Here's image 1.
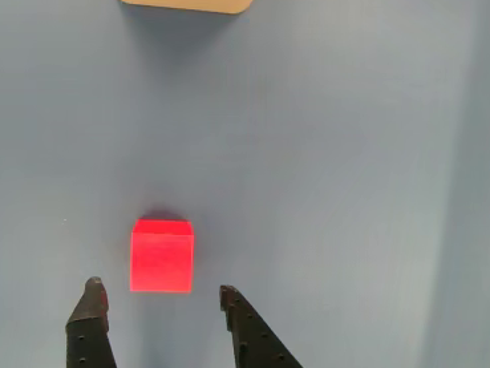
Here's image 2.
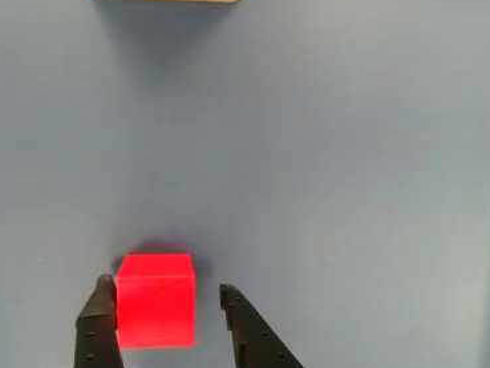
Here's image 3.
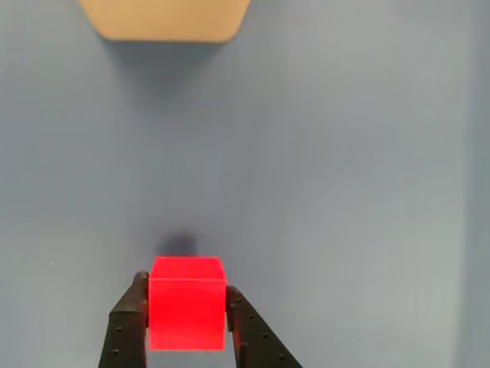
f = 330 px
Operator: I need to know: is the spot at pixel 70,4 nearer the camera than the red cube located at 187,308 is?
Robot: no
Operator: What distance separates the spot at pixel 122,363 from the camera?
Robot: 89mm
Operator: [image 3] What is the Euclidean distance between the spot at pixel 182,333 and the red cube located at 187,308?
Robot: 12mm
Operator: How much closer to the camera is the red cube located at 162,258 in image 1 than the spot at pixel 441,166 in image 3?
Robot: 45mm
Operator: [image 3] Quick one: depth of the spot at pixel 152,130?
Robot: 175mm
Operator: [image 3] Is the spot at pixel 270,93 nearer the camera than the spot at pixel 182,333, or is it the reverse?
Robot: the spot at pixel 182,333
